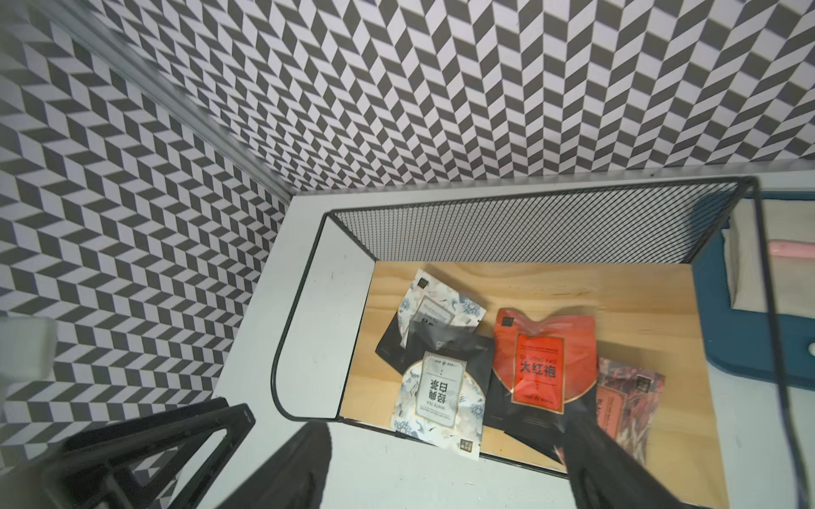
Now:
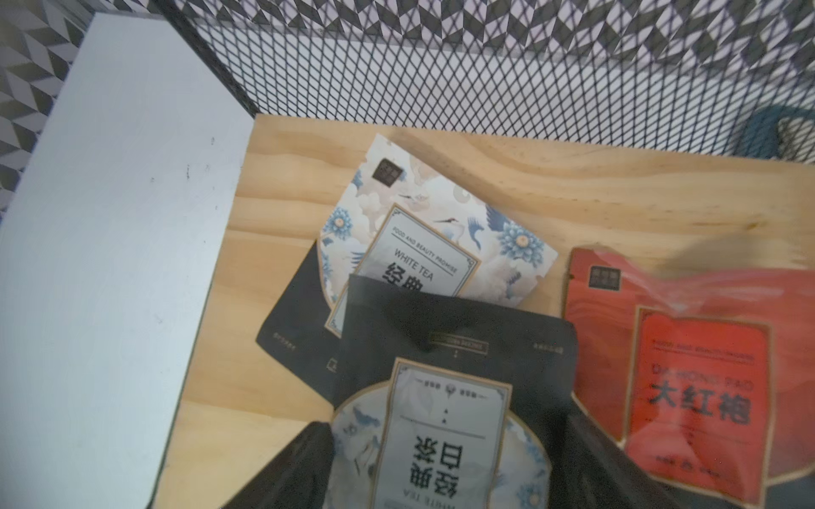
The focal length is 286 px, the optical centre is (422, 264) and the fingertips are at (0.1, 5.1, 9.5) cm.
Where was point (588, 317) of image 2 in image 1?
[500, 338]
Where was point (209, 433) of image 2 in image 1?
[359, 386]
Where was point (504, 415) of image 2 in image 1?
[463, 373]
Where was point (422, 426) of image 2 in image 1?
[433, 376]
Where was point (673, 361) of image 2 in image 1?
[527, 353]
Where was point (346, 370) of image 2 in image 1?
[407, 360]
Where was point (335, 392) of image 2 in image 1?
[403, 369]
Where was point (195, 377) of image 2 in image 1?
[353, 365]
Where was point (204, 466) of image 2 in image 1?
[357, 399]
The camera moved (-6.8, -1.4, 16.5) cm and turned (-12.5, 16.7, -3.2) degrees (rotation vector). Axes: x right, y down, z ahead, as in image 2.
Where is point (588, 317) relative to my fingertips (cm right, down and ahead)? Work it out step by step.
Match in image 1: (500, 338)
Lens distortion: small
With the camera's turn undone = (500, 338) rotated by (12.5, -16.7, 3.2) degrees = (411, 274)
Disparity in x = 411 − 588 = -177 px
Pixels from centre = 411 − 422 = -11 px
Depth = (focal length × move right − pixels from centre × move ahead) / disparity = (286 × (-6.8) − (-11) × 16.5) / (-177) = (-1944.8 − (-181.5)) / (-177) = -1763.3 / (-177) = 10.0 cm
Right of the camera = (x − centre x) × depth / focal length = (588 − 422) × 10.0 / 286 = 5.8 cm
Down from the camera = (y − centre y) × depth / focal length = (317 − 264) × 10.0 / 286 = 1.9 cm
From the fingertips = (right, down, depth) − fingertips = (5.8, 1.9, 10.0) − (0.1, 5.1, 9.5) = (5.7, -3.2, 0.5) cm
Between the fingers? no
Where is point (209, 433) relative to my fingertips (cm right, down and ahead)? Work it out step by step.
Match in image 1: (359, 386)
Lens distortion: small, but non-square pixels can throw off triangulation
Depth by eye ≈ 11.1 cm
Right of the camera ≈ -8.4 cm
Down from the camera ≈ 6.2 cm
From the fingertips = (right, down, depth) − fingertips = (-8.4, 6.2, 11.1) − (0.1, 5.1, 9.5) = (-8.5, 1.1, 1.6) cm
Between the fingers? no
